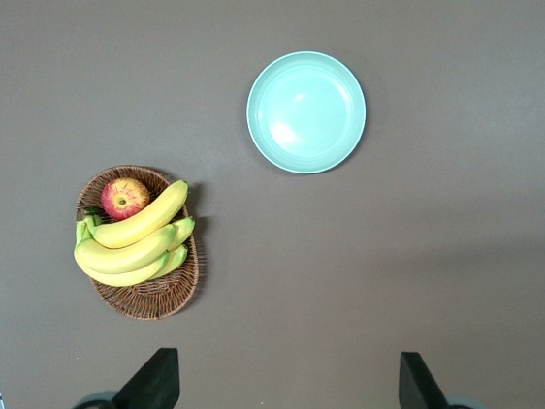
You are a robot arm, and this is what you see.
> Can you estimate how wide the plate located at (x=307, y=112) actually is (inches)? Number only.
7.9
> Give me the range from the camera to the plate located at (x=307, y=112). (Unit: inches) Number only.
25.5
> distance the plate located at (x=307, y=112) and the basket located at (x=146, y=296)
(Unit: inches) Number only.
17.6
